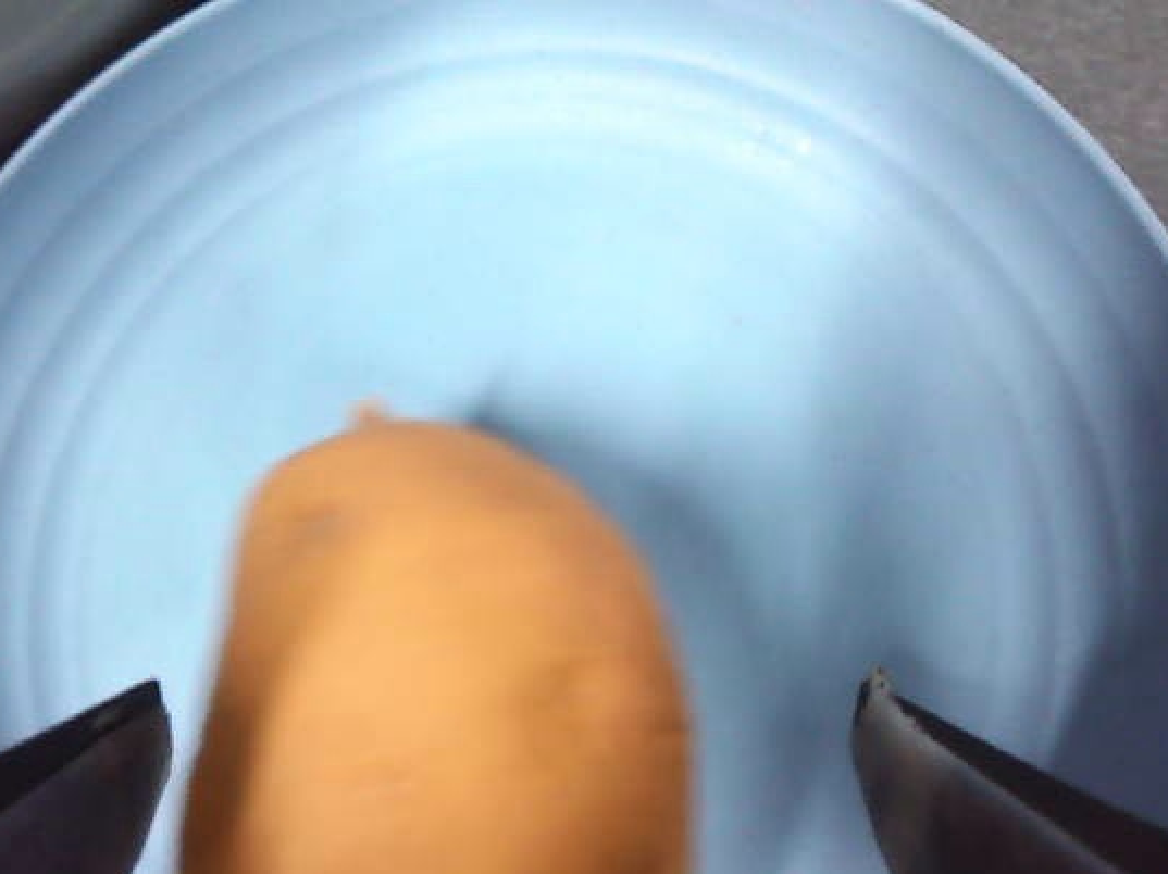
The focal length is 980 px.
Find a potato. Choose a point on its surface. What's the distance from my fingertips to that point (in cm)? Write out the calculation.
Where the fingertips would meet: at (514, 707), depth ≈ 13.4 cm
Potato: at (444, 718), depth ≈ 9.9 cm
Forward = object depth - fingertip depth = 9.9 - 13.4 = -3.5 cm
Right of the fingertips ≈ -0.7 cm
Down from the fingertips ≈ -0.6 cm
Distance = √(forward² + right² + down²) = √((-3.5)² + (-0.7)² + (-0.6)²) = 3.6 cm
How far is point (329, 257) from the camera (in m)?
0.170
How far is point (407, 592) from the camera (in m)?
0.105
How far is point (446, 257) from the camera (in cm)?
16.7
